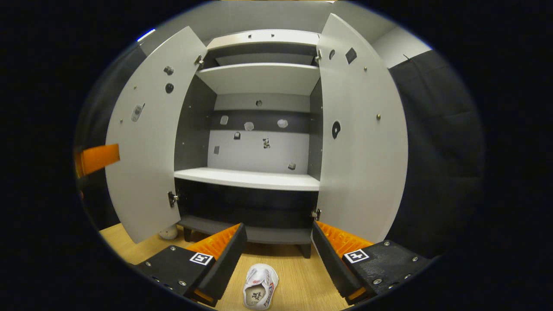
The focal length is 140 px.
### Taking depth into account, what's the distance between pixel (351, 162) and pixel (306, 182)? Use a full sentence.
A straight line from pixel (351, 162) to pixel (306, 182) would be 23.2 cm long.

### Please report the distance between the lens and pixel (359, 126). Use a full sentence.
From the viewpoint of this photo, pixel (359, 126) is 19.1 cm away.

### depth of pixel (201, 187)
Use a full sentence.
The depth of pixel (201, 187) is 55.6 cm.

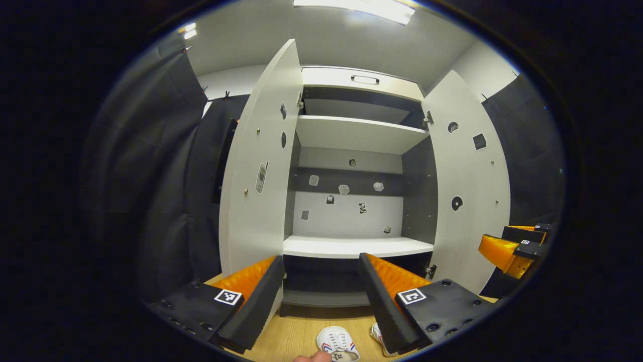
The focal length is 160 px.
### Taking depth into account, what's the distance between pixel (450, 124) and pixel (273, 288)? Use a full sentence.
A straight line from pixel (450, 124) to pixel (273, 288) would be 55.6 cm long.

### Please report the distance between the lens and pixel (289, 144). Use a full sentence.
From the viewpoint of this photo, pixel (289, 144) is 39.4 cm away.

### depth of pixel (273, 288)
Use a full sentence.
The depth of pixel (273, 288) is 10.5 cm.

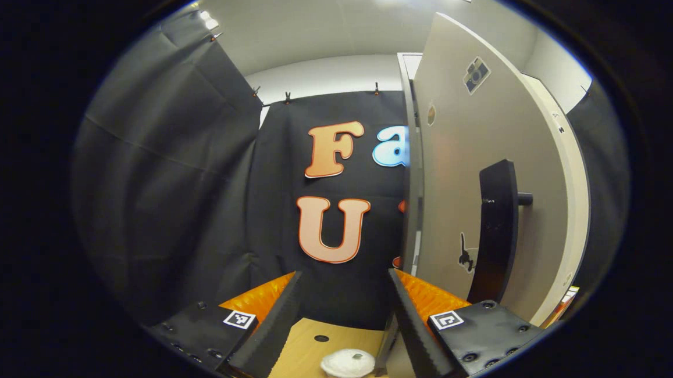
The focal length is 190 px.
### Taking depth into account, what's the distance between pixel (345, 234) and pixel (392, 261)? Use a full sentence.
A straight line from pixel (345, 234) to pixel (392, 261) would be 23.6 cm long.

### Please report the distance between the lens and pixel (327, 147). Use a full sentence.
From the viewpoint of this photo, pixel (327, 147) is 85.2 cm away.

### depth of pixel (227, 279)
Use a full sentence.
The depth of pixel (227, 279) is 57.7 cm.

